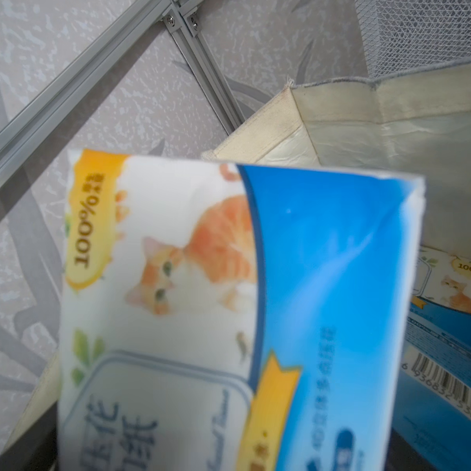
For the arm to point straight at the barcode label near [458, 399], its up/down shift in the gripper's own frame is 4.5 centimeters down.
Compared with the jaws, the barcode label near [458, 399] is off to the right.
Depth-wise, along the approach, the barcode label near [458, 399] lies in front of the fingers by 2.3 centimeters.
